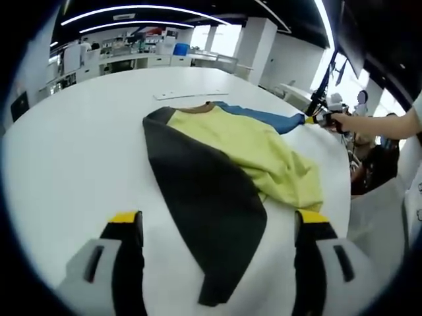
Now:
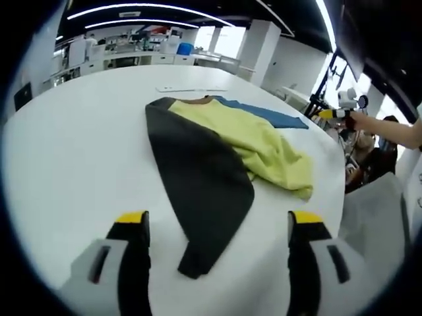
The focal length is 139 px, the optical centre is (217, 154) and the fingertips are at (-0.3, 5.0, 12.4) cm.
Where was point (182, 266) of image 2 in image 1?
[203, 299]
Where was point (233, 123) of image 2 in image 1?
[238, 133]
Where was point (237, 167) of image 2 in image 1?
[247, 186]
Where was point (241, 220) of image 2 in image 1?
[254, 249]
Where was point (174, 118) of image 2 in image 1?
[175, 136]
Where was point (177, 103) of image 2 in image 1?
[176, 114]
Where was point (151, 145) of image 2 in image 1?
[151, 165]
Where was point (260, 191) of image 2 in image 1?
[272, 213]
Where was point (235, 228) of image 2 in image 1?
[249, 259]
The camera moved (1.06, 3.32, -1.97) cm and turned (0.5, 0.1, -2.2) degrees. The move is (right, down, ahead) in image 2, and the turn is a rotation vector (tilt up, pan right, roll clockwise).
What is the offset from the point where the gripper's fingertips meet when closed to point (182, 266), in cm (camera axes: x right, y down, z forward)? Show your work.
Same point in image 1: (203, 299)
Lens distortion: too large to triangulate
Depth by eye ≈ 9.8 cm
Right of the camera ≈ -3.3 cm
Down from the camera ≈ 10.7 cm
Offset = (right, down, depth) − fingertips = (-3.3, 10.7, 9.8) − (-0.3, 5.0, 12.4) = (-3.0, 5.7, -2.6) cm
Between the fingers? no
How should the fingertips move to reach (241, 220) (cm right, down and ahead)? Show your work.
Same point in image 1: (254, 249)
Lens distortion: too large to triangulate
Depth by eye ≈ 15.0 cm
Right of the camera ≈ 2.8 cm
Down from the camera ≈ 7.8 cm
Offset = (right, down, depth) − fingertips = (2.8, 7.8, 15.0) − (-0.3, 5.0, 12.4) = (3.1, 2.8, 2.6) cm
Between the fingers? no
